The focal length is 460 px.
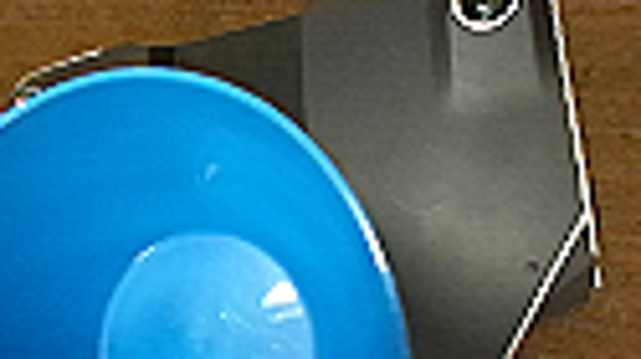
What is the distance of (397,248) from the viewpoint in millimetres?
406

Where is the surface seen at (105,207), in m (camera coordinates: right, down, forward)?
(-0.085, 0.011, 0.180)

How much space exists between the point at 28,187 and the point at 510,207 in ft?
1.131

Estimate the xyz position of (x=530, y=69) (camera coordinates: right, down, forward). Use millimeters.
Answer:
(178, -94, 403)

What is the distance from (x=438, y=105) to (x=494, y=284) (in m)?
0.162

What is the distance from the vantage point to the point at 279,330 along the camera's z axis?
0.180 meters

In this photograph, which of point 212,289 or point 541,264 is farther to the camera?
point 541,264

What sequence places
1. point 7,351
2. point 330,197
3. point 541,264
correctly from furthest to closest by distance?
point 541,264 > point 7,351 > point 330,197

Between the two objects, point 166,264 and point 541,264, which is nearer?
point 166,264

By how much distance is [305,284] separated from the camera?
176 millimetres

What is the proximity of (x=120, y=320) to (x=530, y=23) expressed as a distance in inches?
15.46

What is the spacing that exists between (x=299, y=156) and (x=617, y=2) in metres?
0.566

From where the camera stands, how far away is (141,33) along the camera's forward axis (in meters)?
0.798

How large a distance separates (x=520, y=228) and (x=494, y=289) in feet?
0.179

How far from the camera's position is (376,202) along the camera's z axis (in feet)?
1.377

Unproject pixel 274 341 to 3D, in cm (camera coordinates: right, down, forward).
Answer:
(-1.8, 6.3, 17.9)

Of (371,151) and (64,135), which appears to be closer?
(64,135)

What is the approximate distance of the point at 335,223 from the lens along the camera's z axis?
135mm

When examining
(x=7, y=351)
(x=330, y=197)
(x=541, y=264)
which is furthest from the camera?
(x=541, y=264)

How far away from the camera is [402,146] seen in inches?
16.62

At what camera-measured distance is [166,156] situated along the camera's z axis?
174mm

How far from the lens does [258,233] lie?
0.609ft

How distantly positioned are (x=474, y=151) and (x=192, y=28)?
1.817ft
